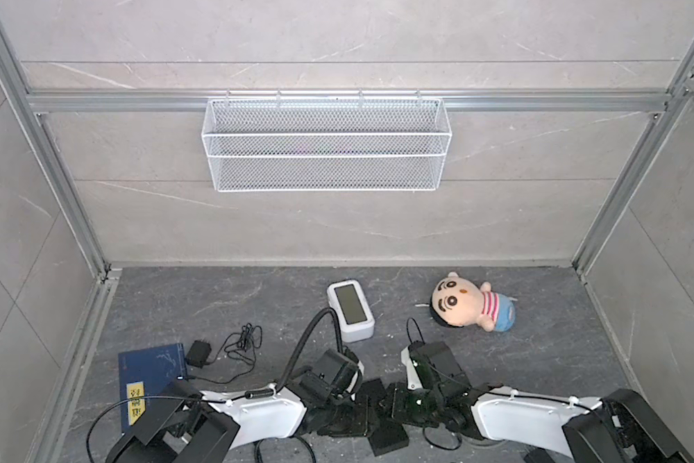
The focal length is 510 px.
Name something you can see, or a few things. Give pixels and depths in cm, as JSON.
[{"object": "cartoon boy plush doll", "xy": [455, 301], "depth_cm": 105.7}, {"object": "white wire mesh basket", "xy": [243, 151], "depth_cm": 90.4}, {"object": "black adapter with thin cord", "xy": [243, 346], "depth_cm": 107.3}]
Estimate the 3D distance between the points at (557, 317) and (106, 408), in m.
0.984
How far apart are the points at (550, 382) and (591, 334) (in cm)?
18.0
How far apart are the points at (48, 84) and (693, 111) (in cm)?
118.2
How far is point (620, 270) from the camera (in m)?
1.149
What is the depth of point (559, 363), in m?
1.061
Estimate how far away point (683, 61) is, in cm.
90.0
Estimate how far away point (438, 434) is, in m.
0.945
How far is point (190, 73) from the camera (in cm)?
91.4
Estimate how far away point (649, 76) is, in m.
0.925
